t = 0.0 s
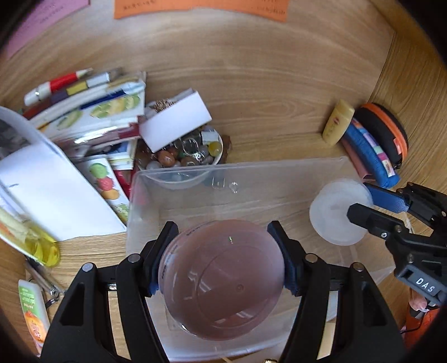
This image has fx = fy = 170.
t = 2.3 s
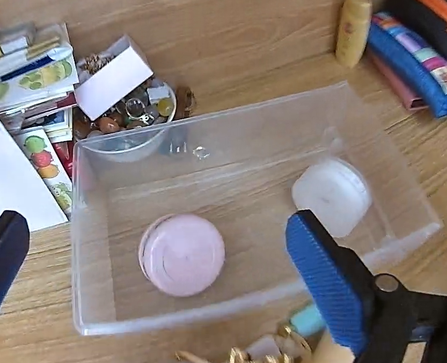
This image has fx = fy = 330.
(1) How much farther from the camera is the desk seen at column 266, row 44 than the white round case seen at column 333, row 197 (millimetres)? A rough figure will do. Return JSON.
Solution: {"result_mm": 135}
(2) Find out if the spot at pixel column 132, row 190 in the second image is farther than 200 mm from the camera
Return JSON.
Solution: {"result": true}
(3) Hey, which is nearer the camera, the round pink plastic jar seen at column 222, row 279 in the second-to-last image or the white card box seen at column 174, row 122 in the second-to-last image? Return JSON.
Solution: {"result": "round pink plastic jar"}
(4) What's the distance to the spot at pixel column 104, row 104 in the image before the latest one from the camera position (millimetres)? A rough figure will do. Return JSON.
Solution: {"result_mm": 109}
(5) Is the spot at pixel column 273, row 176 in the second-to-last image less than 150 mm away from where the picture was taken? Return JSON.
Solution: {"result": false}
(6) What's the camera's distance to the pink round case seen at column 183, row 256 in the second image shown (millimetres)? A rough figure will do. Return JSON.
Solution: {"result_mm": 235}
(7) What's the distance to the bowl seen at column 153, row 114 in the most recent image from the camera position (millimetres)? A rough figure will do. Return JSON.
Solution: {"result_mm": 304}
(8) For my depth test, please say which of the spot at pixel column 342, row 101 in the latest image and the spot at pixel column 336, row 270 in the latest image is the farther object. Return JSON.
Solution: {"result": "spot at pixel column 342, row 101 in the latest image"}
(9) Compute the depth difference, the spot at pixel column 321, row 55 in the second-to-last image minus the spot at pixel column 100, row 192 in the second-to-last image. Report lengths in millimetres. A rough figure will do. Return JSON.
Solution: {"result_mm": 55}
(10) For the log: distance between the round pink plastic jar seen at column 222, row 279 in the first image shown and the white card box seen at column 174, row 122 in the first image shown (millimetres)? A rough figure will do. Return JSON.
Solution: {"result_mm": 146}
